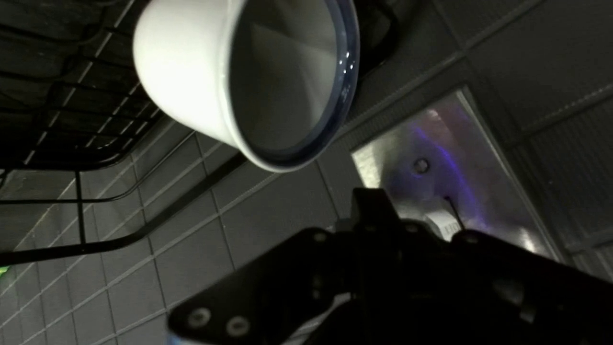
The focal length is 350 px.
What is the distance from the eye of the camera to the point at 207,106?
0.462 feet

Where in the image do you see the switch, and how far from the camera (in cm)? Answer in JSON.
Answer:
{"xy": [442, 224], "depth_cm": 16.1}

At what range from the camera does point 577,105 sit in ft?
0.46

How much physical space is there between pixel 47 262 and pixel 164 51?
481 millimetres

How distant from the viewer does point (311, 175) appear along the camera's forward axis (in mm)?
217

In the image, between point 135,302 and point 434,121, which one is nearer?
point 434,121

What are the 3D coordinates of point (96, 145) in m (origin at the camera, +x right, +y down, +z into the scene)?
(-0.187, -0.024, 0.312)

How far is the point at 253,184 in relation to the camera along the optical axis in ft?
0.81

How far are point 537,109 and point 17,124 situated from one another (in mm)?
313

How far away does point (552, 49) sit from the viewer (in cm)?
14.4

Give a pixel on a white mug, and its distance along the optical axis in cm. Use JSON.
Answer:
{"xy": [186, 67], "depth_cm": 14.3}

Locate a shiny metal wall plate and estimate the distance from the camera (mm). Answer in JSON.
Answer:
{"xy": [421, 143], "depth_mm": 172}

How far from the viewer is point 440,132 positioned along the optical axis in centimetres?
16.7

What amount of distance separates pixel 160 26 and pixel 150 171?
0.632 ft

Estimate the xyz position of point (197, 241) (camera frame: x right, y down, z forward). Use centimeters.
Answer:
(-8.9, 5.6, 28.6)

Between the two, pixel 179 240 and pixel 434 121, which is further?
pixel 179 240

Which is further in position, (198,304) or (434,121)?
(434,121)

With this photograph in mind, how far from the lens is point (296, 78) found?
0.19m

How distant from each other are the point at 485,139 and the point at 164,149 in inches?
10.44

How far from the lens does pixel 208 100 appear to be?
13.8cm
